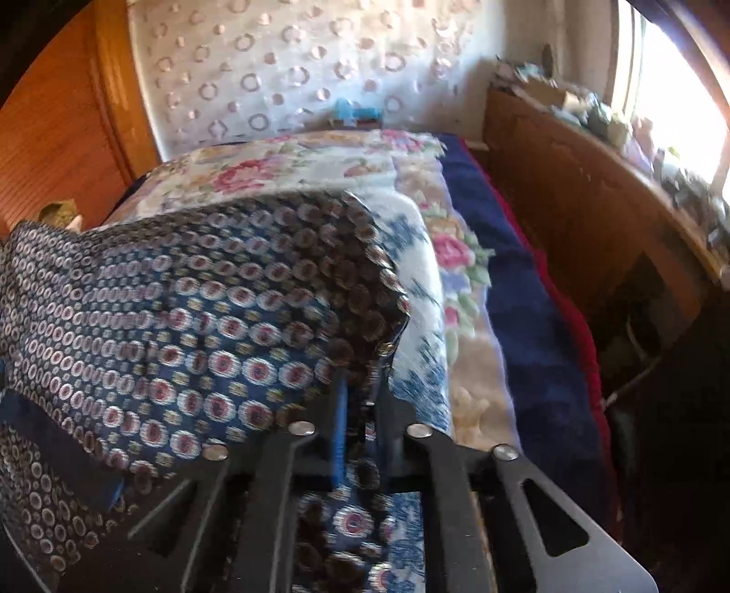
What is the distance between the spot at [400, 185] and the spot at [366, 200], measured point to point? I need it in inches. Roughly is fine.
25
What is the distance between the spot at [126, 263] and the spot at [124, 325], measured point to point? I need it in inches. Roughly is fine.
3
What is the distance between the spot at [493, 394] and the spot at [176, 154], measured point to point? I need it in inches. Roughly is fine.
97
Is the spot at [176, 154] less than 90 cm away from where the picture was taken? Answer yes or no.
no
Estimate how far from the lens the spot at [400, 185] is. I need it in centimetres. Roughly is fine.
79
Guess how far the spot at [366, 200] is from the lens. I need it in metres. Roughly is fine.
0.24
